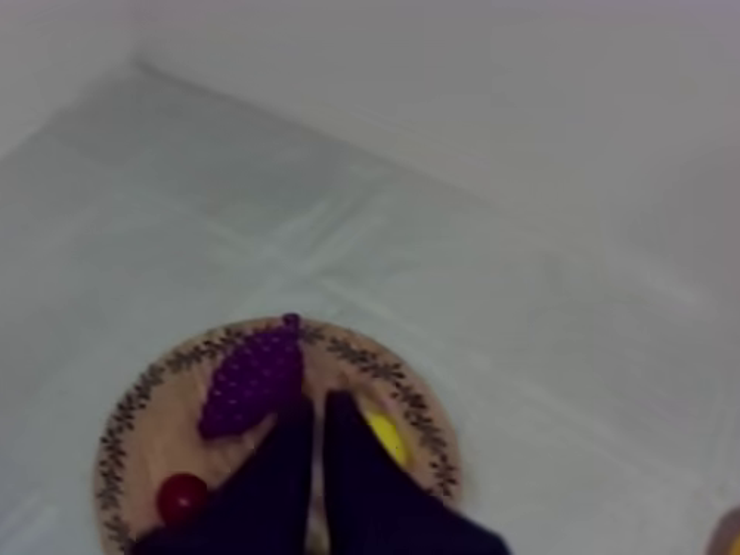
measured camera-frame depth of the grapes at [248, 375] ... 46.1 centimetres
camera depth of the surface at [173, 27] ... 79.3 centimetres
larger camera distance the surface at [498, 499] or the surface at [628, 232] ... the surface at [628, 232]
